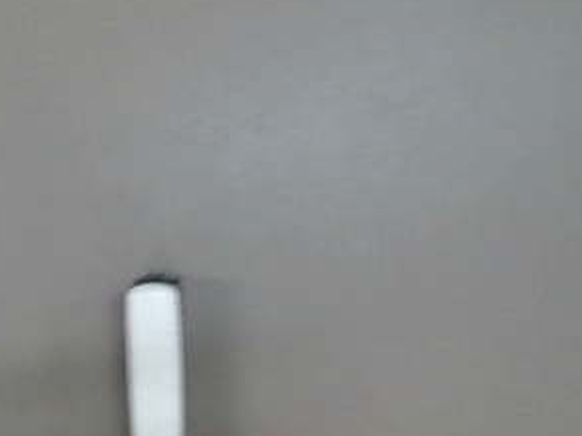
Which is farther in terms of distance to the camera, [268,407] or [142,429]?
[268,407]

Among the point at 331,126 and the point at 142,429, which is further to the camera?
the point at 331,126

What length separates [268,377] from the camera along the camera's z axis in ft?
2.034

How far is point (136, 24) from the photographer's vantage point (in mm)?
605

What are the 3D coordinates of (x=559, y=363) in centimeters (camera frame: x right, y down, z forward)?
(22.0, 12.1, 64.2)

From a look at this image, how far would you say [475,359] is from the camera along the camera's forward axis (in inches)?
25.01

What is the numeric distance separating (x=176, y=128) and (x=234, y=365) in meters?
0.194

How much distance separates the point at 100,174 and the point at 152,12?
13.0 centimetres

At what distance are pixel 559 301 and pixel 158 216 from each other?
0.332 meters

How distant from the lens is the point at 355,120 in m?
0.622

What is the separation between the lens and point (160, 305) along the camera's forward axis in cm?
57.3

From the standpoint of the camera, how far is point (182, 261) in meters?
0.612

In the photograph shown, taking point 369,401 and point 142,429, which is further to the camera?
point 369,401

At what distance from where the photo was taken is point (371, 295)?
2.054 feet

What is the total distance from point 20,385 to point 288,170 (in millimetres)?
276

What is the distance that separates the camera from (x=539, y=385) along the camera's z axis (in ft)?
2.102

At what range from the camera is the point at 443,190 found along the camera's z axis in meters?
0.630

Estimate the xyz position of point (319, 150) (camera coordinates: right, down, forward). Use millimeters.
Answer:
(22, -52, 620)

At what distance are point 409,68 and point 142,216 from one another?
238mm

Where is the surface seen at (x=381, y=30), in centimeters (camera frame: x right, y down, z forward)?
(6.9, -14.3, 62.3)

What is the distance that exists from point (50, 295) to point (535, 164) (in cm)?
40.0
